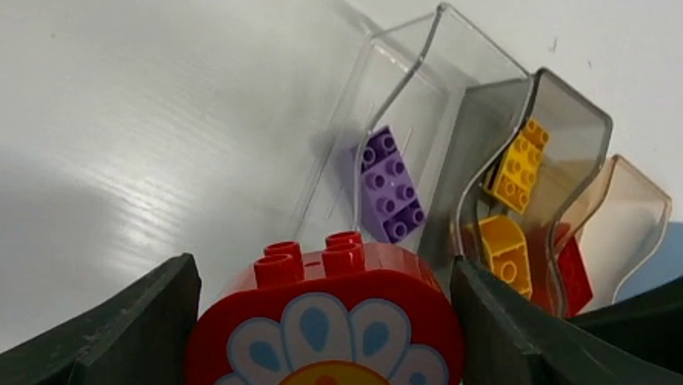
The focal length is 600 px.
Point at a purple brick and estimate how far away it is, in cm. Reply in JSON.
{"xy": [393, 216], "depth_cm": 34.9}
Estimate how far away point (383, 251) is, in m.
0.15
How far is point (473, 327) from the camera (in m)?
0.12
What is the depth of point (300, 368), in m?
0.13
